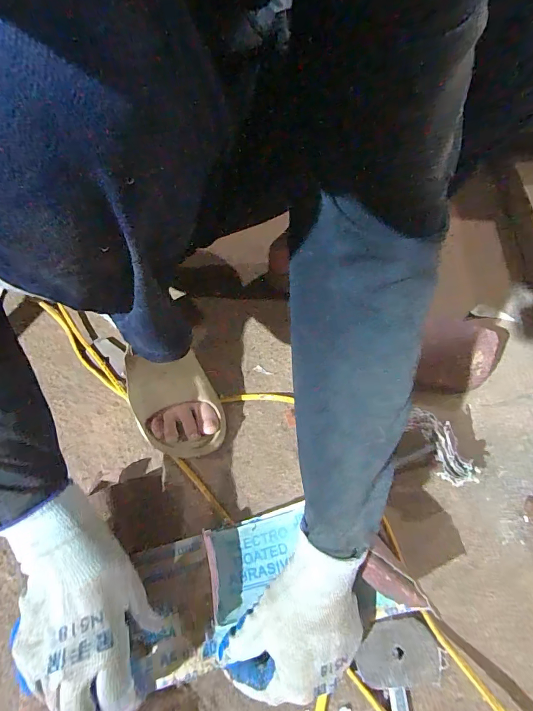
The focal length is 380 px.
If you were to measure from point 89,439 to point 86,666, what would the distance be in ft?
0.81

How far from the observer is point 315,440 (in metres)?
0.27

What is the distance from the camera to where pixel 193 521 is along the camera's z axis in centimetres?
39.5

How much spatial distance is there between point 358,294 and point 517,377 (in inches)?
14.82

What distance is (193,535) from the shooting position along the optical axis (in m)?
0.39

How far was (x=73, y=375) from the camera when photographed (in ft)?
1.65

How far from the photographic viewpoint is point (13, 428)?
281mm

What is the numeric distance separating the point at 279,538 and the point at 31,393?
257mm

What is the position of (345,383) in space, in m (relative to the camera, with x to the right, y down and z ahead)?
(0.053, 0.019, 0.256)

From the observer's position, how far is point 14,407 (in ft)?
0.94

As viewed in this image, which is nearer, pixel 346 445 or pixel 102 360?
pixel 346 445

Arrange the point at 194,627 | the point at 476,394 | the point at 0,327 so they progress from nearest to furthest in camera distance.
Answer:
the point at 0,327
the point at 194,627
the point at 476,394

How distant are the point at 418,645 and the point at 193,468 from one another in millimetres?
266

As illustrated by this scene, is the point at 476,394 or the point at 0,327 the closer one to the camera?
the point at 0,327

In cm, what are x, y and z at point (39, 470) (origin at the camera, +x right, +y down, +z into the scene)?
(-16.9, 8.6, 28.4)

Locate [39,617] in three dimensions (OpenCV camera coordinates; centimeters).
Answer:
(-15.8, 18.2, 26.3)

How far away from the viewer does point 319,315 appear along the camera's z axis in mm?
263

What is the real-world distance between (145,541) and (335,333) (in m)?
0.29

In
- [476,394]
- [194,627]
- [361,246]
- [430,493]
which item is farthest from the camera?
[476,394]

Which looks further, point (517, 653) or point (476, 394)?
point (476, 394)

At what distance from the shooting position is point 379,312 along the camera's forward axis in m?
0.24

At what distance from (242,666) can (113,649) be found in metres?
0.10

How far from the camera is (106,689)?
256mm
